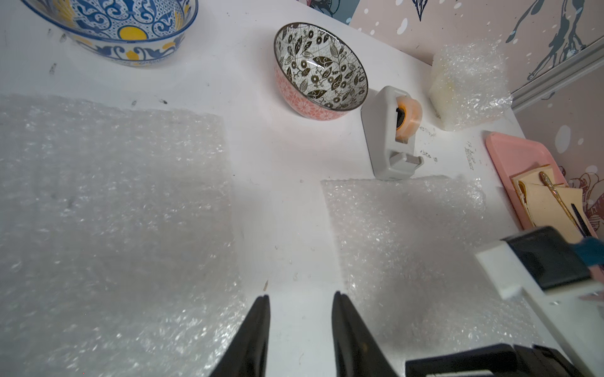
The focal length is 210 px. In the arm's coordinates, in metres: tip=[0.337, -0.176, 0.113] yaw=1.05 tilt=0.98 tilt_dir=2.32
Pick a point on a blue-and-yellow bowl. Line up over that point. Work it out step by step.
Blue-and-yellow bowl: at (124, 29)
Going straight down, the gripper lands at: (253, 298)
Error right in the image ≈ -0.151 m
Error up in the image ≈ 0.223 m
Image right, in the arm's axes = (cos(yaw), sin(yaw)) = (cos(1.05), sin(1.05)) = (0.498, 0.867)
Image up, in the arm's axes = (-sin(yaw), cos(yaw)) = (-0.867, 0.498)
Move = error right · image right + error up · image up = -0.151 · (0.498, 0.867) + 0.223 · (-0.867, 0.498) = (-0.269, -0.020) m
New position = tip + move = (0.337, -0.176) + (-0.269, -0.020) = (0.068, -0.196) m
Length of the move = √((-0.269)² + (-0.020)²) = 0.270 m
Lined up before the move (within 0.02 m)? 0.270 ≥ 0.02, so no
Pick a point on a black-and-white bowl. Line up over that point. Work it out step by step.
Black-and-white bowl: at (321, 70)
Going straight down, the gripper lands at: (253, 298)
Error right in the image ≈ 0.061 m
Error up in the image ≈ 0.256 m
Image right, in the arm's axes = (cos(yaw), sin(yaw)) = (cos(1.05), sin(1.05)) = (0.498, 0.867)
Image up, in the arm's axes = (-sin(yaw), cos(yaw)) = (-0.867, 0.498)
Move = error right · image right + error up · image up = 0.061 · (0.498, 0.867) + 0.256 · (-0.867, 0.498) = (-0.192, 0.180) m
New position = tip + move = (0.337, -0.176) + (-0.192, 0.180) = (0.145, 0.004) m
Length of the move = √((-0.192)² + 0.180²) = 0.263 m
Lined up before the move (within 0.02 m)? 0.263 ≥ 0.02, so no
